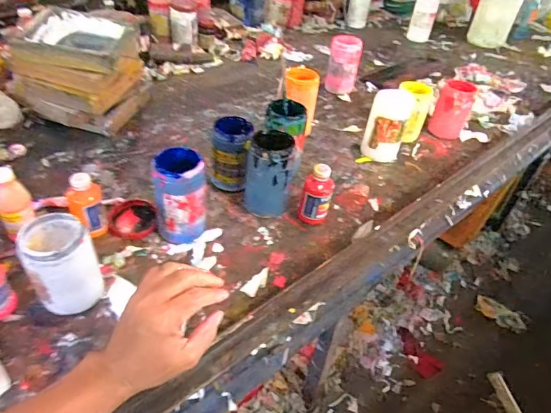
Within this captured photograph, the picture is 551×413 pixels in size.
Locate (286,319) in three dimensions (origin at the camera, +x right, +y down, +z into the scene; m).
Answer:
(0.019, 0.197, 0.714)

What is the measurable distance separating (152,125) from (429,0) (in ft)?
4.967

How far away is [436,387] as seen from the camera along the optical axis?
1.689 m

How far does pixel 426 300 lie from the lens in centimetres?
199.8

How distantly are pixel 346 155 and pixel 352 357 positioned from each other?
3.093 ft

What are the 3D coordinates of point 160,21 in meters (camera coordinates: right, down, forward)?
(-0.445, -0.719, 1.573)

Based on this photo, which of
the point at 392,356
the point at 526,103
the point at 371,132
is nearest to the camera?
the point at 371,132

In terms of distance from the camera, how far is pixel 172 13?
1565 millimetres

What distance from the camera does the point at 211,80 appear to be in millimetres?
1463

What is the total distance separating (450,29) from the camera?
219.9 centimetres

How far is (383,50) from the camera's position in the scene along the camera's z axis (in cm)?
185.9

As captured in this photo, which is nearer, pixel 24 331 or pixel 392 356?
pixel 24 331

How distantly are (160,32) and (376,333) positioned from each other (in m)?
1.527

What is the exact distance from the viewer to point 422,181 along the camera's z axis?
104.6cm

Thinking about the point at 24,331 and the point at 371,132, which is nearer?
the point at 24,331

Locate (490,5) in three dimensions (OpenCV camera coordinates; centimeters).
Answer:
(97.6, -91.5, 190.2)

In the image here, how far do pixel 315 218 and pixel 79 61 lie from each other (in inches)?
27.21

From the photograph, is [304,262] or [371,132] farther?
[371,132]

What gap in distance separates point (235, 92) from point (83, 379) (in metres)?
1.176

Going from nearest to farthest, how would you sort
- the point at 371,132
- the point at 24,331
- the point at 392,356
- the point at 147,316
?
1. the point at 147,316
2. the point at 24,331
3. the point at 371,132
4. the point at 392,356

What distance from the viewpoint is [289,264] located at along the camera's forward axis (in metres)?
0.800

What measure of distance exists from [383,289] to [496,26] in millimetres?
1314

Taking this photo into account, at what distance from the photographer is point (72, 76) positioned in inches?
39.47
